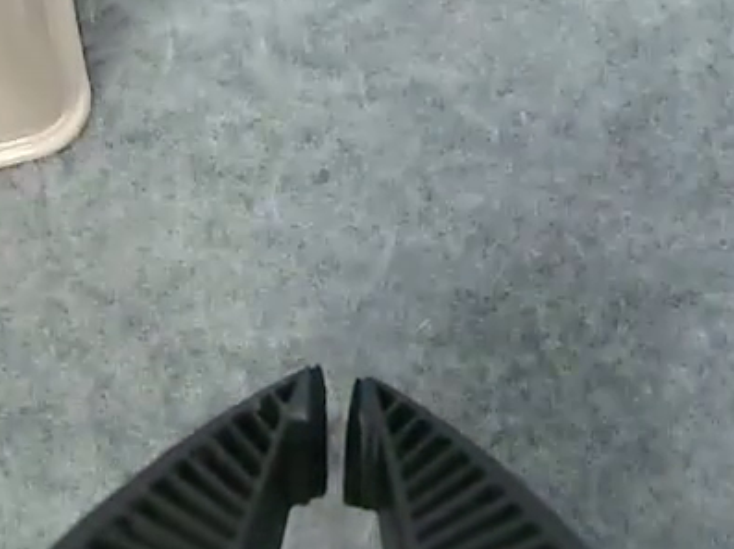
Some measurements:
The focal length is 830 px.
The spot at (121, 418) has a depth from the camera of 22.4 cm.
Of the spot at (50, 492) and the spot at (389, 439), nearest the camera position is the spot at (389, 439).
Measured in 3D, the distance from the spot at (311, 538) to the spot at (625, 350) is 9.5 cm.
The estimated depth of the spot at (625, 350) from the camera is 22.1 cm.
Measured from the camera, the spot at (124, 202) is 24.8 cm away.
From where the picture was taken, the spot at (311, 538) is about 20.9 cm away.
